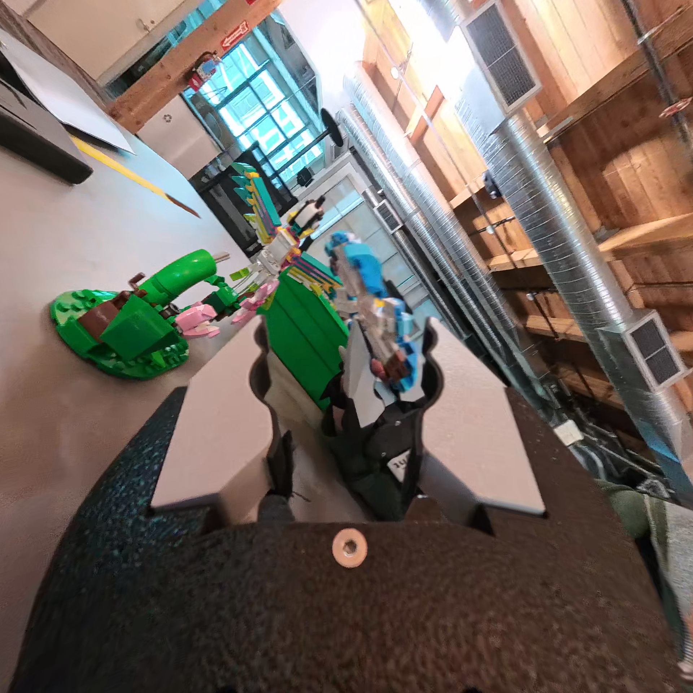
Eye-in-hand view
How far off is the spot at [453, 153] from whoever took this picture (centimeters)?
About 431.0cm
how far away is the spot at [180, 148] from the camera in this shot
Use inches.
About 140.4in
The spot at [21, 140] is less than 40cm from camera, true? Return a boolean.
True
